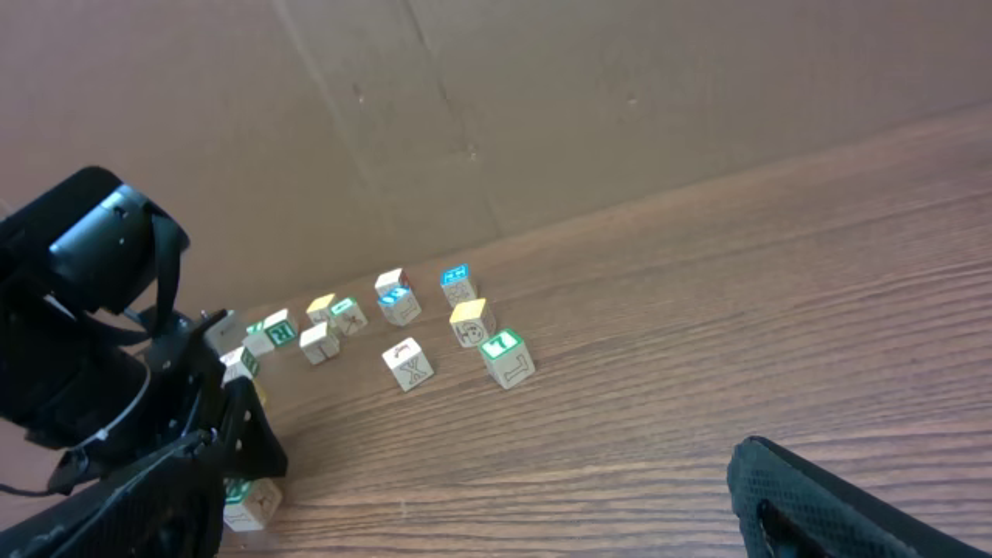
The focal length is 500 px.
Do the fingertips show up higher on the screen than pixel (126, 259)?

no

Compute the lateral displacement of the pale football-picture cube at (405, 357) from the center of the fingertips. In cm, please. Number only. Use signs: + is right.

-8

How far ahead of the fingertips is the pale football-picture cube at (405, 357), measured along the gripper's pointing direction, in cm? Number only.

29

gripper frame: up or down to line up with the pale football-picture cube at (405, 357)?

down

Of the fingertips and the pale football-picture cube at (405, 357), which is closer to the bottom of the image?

the fingertips

